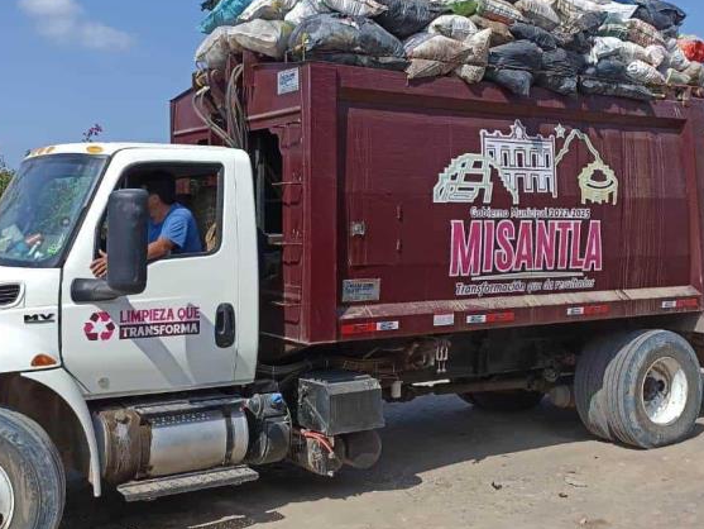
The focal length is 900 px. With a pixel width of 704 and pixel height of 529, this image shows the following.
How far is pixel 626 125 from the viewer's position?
751 cm

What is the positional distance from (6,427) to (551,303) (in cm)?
405

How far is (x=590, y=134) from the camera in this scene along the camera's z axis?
724 centimetres

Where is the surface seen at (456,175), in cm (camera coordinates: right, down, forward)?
(75, -64, 644)

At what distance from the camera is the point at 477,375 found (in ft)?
24.4

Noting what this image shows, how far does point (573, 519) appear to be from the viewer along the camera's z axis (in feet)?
19.0

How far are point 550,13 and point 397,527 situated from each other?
4.08 metres

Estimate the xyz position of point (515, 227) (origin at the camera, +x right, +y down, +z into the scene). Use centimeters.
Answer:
(123, -28, 674)

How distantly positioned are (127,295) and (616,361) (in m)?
4.26

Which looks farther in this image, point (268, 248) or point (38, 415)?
point (268, 248)

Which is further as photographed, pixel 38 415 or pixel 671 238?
pixel 671 238

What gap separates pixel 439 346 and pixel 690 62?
370cm

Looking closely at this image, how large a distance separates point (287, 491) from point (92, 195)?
256 cm

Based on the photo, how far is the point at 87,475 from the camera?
16.9 ft

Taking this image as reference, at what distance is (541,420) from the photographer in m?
8.77

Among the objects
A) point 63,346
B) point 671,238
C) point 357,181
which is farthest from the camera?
point 671,238

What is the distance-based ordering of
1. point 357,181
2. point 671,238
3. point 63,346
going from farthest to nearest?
point 671,238
point 357,181
point 63,346

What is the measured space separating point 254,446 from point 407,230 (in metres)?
1.77

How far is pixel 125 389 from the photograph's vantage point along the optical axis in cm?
529

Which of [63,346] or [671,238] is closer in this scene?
[63,346]

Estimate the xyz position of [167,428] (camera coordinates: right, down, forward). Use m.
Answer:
(-1.07, 0.95, 5.28)

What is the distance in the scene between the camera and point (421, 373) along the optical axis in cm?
695

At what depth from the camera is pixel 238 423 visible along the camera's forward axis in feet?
18.2
